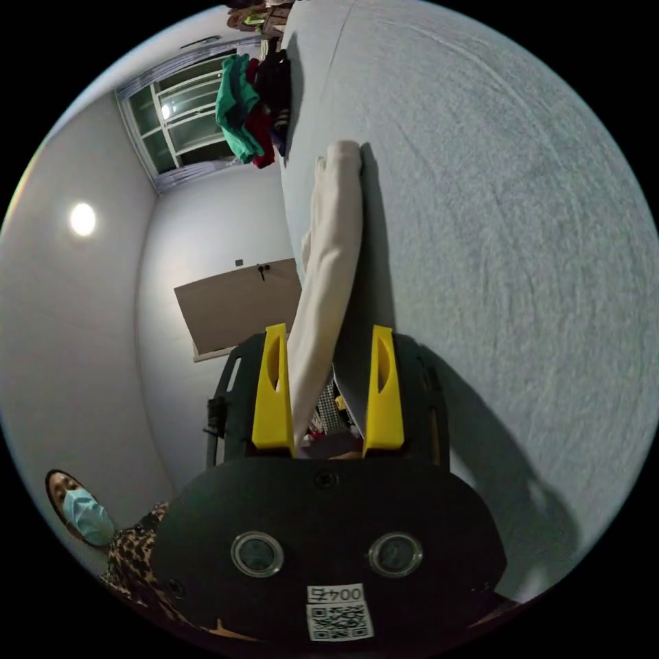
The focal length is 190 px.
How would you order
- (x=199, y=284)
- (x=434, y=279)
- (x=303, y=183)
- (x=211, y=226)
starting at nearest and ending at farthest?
(x=434, y=279) → (x=303, y=183) → (x=199, y=284) → (x=211, y=226)

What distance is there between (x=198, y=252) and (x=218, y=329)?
1.611 m

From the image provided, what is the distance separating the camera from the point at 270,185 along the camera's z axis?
9.869ft

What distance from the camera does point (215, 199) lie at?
2.819 m

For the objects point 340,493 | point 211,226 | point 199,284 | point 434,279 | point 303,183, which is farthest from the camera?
point 211,226

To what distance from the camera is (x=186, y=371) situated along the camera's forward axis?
94.20 inches

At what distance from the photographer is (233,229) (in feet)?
9.242

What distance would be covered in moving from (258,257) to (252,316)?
3.641 ft

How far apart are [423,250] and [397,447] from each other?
115 mm

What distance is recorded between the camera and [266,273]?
7.244 ft

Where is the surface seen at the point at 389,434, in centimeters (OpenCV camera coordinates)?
(2.2, 3.7, 6.3)

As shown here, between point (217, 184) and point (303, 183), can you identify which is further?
point (217, 184)

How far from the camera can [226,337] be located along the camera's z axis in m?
2.403

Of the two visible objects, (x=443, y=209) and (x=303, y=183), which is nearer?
(x=443, y=209)

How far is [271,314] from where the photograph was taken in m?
2.451

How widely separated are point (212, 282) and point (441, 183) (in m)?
2.561

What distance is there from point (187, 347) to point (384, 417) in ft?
10.673

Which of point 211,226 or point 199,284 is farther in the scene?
point 211,226

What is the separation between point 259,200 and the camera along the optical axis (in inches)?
115.94

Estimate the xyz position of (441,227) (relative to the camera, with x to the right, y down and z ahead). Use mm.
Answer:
(64, -63, 90)

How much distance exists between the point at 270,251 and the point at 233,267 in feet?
2.181

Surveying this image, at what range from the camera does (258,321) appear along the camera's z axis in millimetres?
2441

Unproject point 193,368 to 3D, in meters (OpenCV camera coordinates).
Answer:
(-2.071, 0.487, 2.419)
